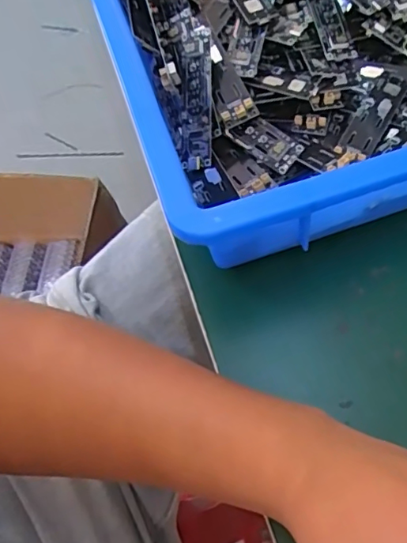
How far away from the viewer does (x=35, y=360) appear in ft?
0.938

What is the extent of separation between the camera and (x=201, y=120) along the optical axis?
35.5 centimetres

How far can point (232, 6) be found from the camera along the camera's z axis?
0.389 m

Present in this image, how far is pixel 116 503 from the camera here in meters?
0.414

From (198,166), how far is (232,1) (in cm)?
13.6

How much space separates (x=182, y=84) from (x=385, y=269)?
0.186 metres

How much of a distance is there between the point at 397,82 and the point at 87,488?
38.1 centimetres

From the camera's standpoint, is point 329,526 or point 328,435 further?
point 328,435

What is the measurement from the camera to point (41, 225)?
1032 mm

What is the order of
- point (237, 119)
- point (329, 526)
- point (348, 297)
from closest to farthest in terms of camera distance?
point (329, 526), point (348, 297), point (237, 119)

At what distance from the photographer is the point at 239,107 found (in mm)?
352

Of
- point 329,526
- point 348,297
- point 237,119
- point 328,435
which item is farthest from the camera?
point 237,119

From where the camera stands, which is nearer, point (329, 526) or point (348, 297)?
point (329, 526)

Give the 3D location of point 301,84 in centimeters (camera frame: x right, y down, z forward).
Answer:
(7.0, -12.8, 35.4)

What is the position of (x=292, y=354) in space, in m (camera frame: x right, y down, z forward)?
(0.057, 0.051, 0.314)

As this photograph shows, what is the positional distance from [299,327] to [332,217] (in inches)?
2.79

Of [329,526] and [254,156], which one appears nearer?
[329,526]

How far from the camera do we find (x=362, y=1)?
375mm

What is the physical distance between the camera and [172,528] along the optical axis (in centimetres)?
44.7

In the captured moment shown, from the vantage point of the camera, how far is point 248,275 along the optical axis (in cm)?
33.4

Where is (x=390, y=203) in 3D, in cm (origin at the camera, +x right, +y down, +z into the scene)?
(12.1, -4.4, 31.9)

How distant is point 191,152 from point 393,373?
195 mm

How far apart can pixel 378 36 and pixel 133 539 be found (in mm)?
427
